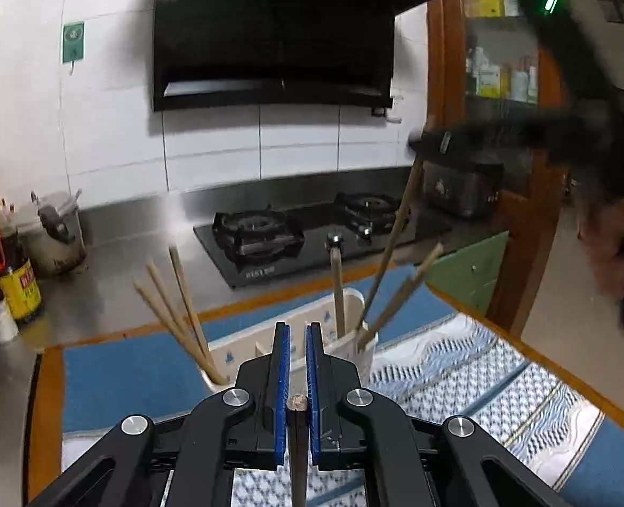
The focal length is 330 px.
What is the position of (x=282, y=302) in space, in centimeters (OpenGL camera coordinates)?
(-5.6, -9.3, -62.8)

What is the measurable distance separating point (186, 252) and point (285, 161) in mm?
512

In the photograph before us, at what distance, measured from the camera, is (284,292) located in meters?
0.662

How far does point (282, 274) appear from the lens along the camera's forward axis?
75.2 cm

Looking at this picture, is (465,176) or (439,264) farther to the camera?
(465,176)

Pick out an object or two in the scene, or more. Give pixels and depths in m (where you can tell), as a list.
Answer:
- chopstick (298, 470)
- white utensil holder (351, 331)
- patterned cloth (482, 384): 0.402 m

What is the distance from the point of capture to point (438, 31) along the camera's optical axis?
3.919 ft

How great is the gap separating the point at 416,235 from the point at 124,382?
34.56 inches

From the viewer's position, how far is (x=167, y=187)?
3.189 ft

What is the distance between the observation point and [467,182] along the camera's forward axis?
1.075m

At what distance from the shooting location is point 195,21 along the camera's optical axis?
732 millimetres

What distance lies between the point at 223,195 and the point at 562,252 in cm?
350.6

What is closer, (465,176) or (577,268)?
(465,176)

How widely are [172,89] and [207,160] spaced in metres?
0.269

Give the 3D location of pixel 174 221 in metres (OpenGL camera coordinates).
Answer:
(-0.445, 0.104, -1.000)

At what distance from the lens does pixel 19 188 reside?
69.5 cm

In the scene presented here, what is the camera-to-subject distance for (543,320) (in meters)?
1.843

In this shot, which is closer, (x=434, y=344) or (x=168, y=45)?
(x=434, y=344)
